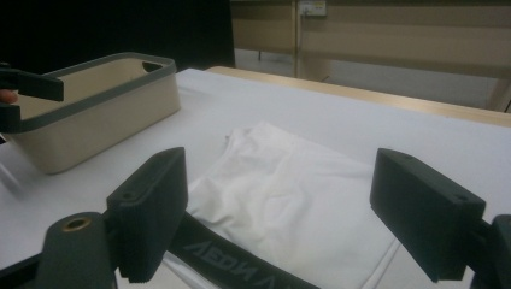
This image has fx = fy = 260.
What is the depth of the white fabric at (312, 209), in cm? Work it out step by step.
Actual size ≈ 22.5 cm
Endpoints: (217, 162), (394, 251)
Apparent size = √((394 - 217)² + (251 - 162)²) = 198 px
Depth = focal length × actual size / apparent size = 260 × 22.5 / 198 = 29.5 cm
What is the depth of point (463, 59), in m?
1.347
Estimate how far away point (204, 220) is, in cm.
27.7
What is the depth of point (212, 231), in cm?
25.8
